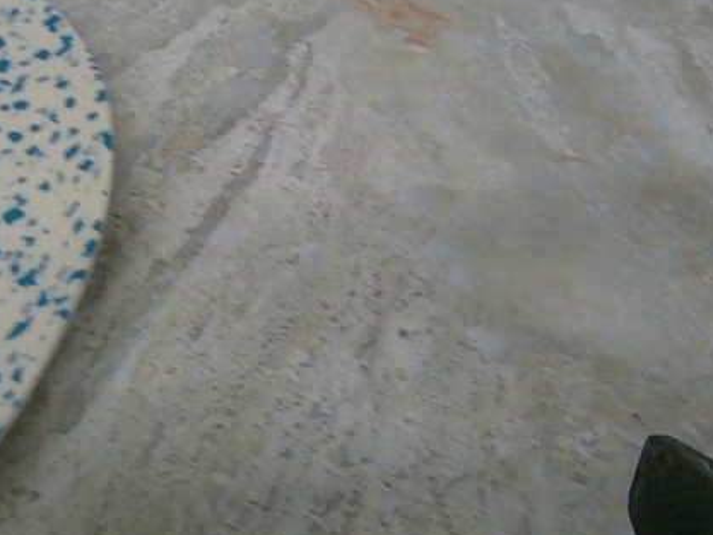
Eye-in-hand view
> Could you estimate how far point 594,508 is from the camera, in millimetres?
approx. 123 mm
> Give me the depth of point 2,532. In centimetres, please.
approx. 11.3 cm
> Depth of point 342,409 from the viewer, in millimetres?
approx. 131 mm
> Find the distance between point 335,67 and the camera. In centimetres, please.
approx. 19.4 cm
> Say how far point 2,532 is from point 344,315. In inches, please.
approx. 3.0 in
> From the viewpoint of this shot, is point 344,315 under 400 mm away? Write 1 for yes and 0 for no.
1
